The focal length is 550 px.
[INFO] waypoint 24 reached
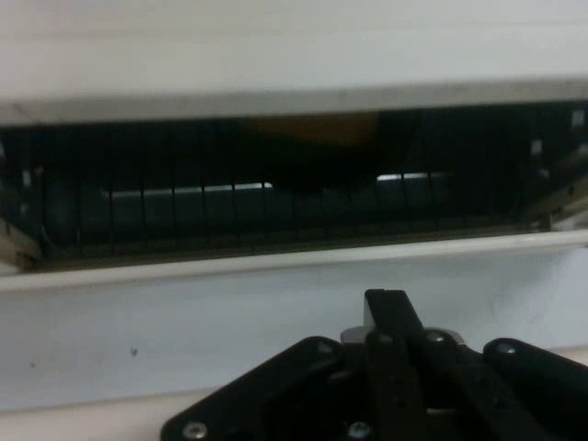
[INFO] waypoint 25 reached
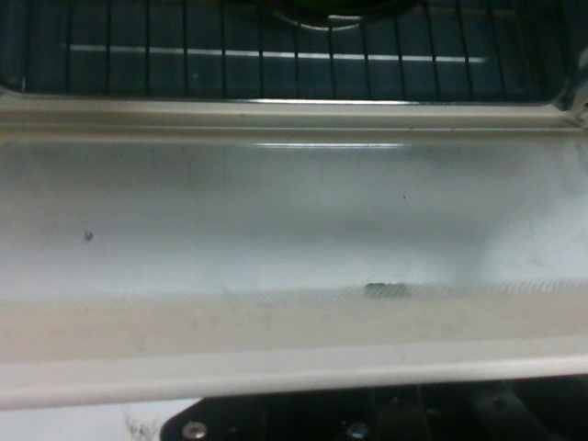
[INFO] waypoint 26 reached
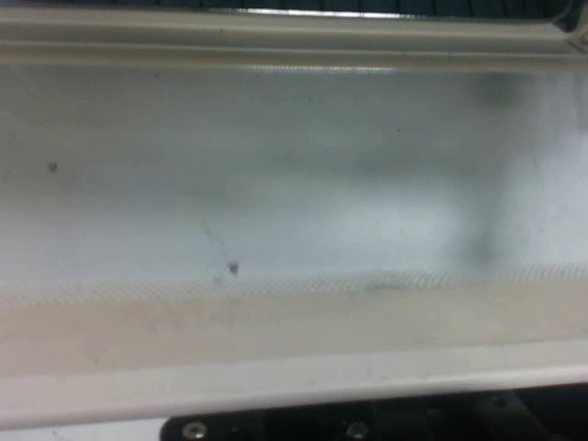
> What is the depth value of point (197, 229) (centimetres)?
33.0
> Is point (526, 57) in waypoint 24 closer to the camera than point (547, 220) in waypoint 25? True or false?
True.
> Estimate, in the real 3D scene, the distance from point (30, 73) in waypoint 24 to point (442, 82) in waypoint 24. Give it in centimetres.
12.6
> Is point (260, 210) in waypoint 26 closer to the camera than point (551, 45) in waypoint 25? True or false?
True.
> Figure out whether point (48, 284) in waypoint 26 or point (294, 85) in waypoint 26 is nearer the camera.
point (48, 284) in waypoint 26
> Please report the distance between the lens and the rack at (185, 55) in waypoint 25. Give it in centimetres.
38.1
